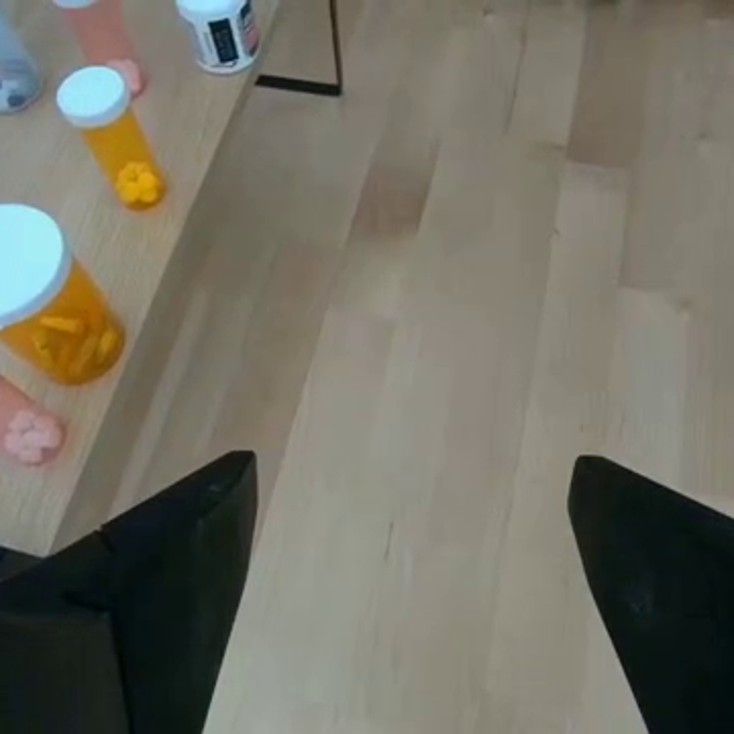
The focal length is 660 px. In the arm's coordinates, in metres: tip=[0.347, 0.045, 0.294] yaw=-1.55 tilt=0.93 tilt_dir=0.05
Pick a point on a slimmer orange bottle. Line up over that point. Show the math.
Slimmer orange bottle: at (113, 139)
Spot straight below the gripper: (400, 707)
Gap right in the picture ≈ -0.112 m
Gap up in the picture ≈ 0.185 m
Picture right, in the arm's axes = (cos(yaw), sin(yaw)) = (cos(-1.55), sin(-1.55)) = (0.021, -1.000)
Picture up, in the arm's axes = (-sin(yaw), cos(yaw)) = (1.000, 0.021)
Move = gap right × picture right + gap up × picture up = -0.112 × (0.021, -1.000) + 0.185 × (1.000, 0.021) = (0.183, 0.116) m
Target = tip + move = (0.347, 0.045) + (0.183, 0.116) = (0.530, 0.161) m
Distance to move = √(0.183² + 0.116²) = 0.217 m
Lined up before moving (within 0.02 m)? 0.217 ≥ 0.02, so no
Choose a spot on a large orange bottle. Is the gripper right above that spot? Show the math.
Large orange bottle: at (25, 296)
Spot straight below the gripper: (400, 707)
Gap right in the picture ≈ -0.121 m
Gap up in the picture ≈ 0.097 m
Picture right, in the arm's axes = (cos(yaw), sin(yaw)) = (cos(-1.55), sin(-1.55)) = (0.021, -1.000)
Picture up, in the arm's axes = (-sin(yaw), cos(yaw)) = (1.000, 0.021)
Move = gap right × picture right + gap up × picture up = -0.121 × (0.021, -1.000) + 0.097 × (1.000, 0.021) = (0.094, 0.123) m
Target = tip + move = (0.347, 0.045) + (0.094, 0.123) = (0.441, 0.168) m
Distance to move = √(0.094² + 0.123²) = 0.155 m
Lined up (within 0.02 m)? 0.155 ≥ 0.02, so no
